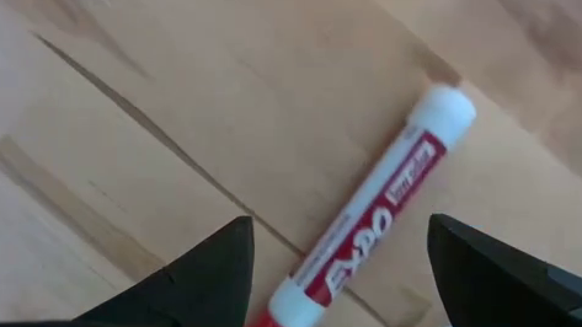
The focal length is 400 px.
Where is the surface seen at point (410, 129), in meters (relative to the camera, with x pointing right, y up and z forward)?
(0.042, 0.012, 0.140)

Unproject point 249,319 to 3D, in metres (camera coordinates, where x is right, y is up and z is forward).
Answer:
(-0.015, -0.055, 0.140)

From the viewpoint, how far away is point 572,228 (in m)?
0.139

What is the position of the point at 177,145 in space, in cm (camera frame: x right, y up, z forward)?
(-4.0, 0.6, 14.3)

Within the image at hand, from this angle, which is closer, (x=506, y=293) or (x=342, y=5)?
(x=506, y=293)

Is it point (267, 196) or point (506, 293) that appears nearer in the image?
point (506, 293)

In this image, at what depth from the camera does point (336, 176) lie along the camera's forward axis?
5.56 inches

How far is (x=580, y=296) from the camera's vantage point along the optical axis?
62mm

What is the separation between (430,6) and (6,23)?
15.0 centimetres

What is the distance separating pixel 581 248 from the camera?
13.8cm

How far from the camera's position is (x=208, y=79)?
143 millimetres

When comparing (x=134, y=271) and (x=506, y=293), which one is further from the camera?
(x=134, y=271)

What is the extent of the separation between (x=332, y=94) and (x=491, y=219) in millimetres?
73

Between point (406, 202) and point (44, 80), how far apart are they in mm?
134

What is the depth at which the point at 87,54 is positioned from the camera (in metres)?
0.144

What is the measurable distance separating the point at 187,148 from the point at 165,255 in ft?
0.125

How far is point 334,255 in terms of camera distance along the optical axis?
13.7cm

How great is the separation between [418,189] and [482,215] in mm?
25

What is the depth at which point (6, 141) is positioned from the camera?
0.472 ft

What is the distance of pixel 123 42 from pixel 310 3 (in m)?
0.068

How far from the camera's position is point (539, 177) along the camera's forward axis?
0.140 metres
